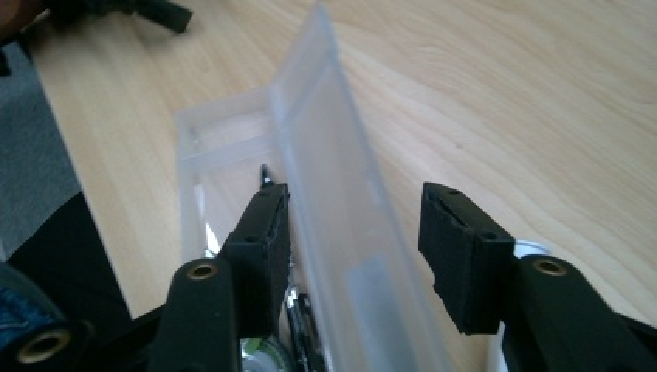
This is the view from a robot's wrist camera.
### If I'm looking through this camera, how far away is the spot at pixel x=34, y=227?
Around 999mm.

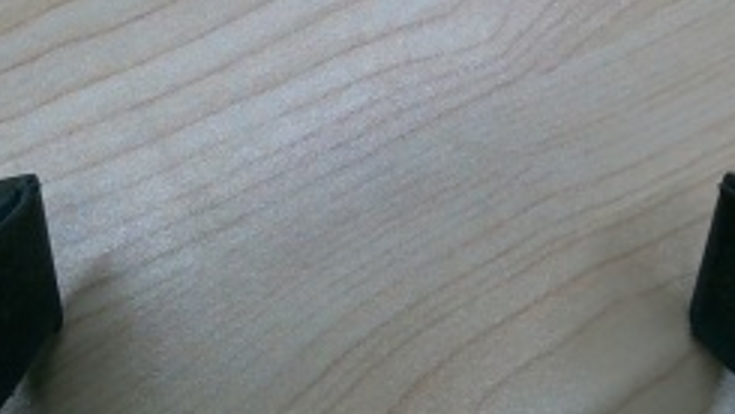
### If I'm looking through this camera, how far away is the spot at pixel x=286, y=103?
Around 107mm.

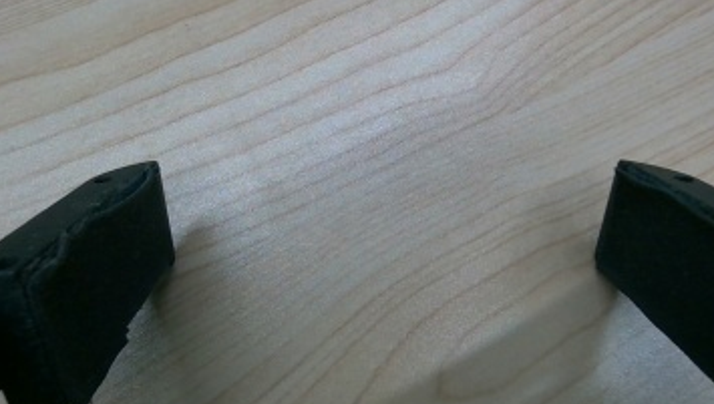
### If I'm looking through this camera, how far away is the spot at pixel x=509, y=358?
Around 88mm.

